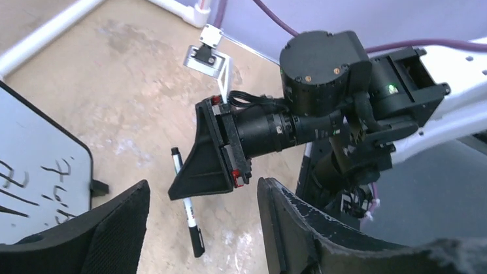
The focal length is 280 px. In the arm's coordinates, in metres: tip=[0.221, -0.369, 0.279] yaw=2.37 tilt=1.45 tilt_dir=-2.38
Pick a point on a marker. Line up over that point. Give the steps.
Marker: pixel (195, 233)
Where the gripper would land: (160, 267)
Gap right in the picture: about 0.034 m
Gap up in the picture: about 0.032 m
Picture right, in the arm's axes = (cos(yaw), sin(yaw)) = (cos(2.37), sin(2.37)) = (-0.717, 0.697)
Picture up, in the arm's axes = (-sin(yaw), cos(yaw)) = (-0.697, -0.717)
Move = gap right * picture right + gap up * picture up = 0.034 * (-0.717, 0.697) + 0.032 * (-0.697, -0.717) = (-0.047, 0.001) m
New position = tip + move = (0.221, -0.369) + (-0.047, 0.001) = (0.174, -0.368) m
Distance to move = sqrt((-0.047)^2 + 0.001^2) = 0.047 m
Lined up before the move (within 0.02 m)? 0.047 >= 0.02, so no
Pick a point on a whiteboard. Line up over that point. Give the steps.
Whiteboard: pixel (18, 163)
Where the gripper would land: (160, 267)
Gap right in the picture: about -0.142 m
Gap up in the picture: about 0.054 m
Picture right, in the arm's axes = (cos(yaw), sin(yaw)) = (cos(2.37), sin(2.37)) = (-0.717, 0.697)
Picture up, in the arm's axes = (-sin(yaw), cos(yaw)) = (-0.697, -0.717)
Move = gap right * picture right + gap up * picture up = -0.142 * (-0.717, 0.697) + 0.054 * (-0.697, -0.717) = (0.064, -0.138) m
New position = tip + move = (0.221, -0.369) + (0.064, -0.138) = (0.285, -0.507) m
Distance to move = sqrt(0.064^2 + (-0.138)^2) = 0.152 m
Lined up before the move (within 0.02 m)? 0.152 >= 0.02, so no
